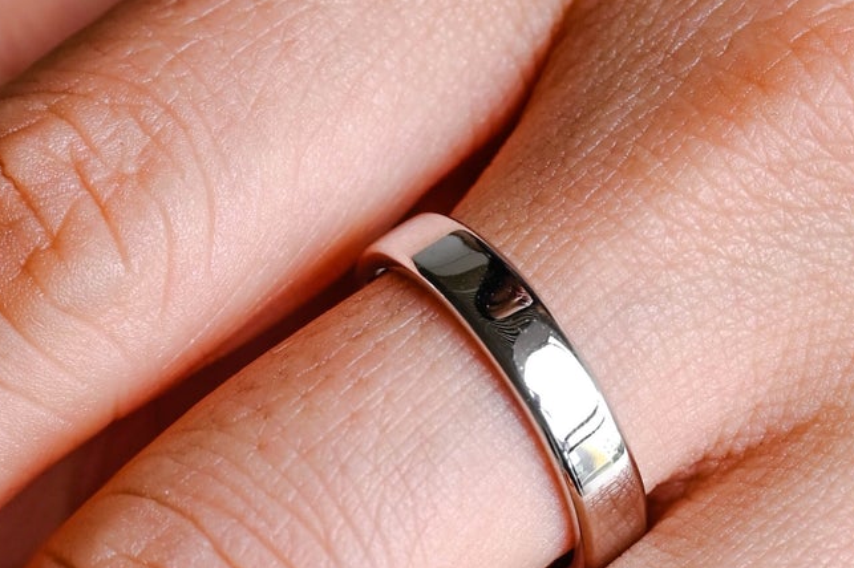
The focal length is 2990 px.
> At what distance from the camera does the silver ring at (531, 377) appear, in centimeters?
~14.6 cm.
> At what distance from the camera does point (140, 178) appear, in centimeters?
~15.1 cm.
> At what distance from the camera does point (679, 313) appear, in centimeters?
~14.9 cm.
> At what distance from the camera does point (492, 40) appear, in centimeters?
~15.8 cm.
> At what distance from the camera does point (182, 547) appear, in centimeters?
~14.6 cm.
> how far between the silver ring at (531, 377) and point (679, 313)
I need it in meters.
~0.009 m.
